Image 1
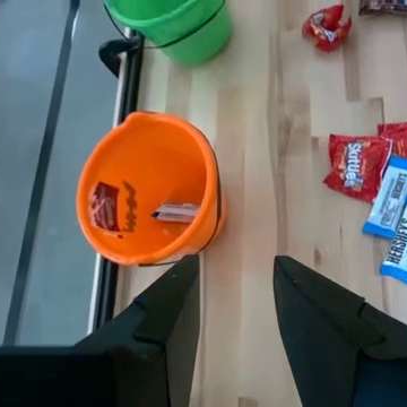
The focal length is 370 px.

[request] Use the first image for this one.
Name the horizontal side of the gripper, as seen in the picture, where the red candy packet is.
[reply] Right
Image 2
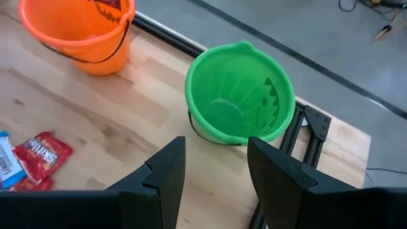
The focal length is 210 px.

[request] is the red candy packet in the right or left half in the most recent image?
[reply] Left
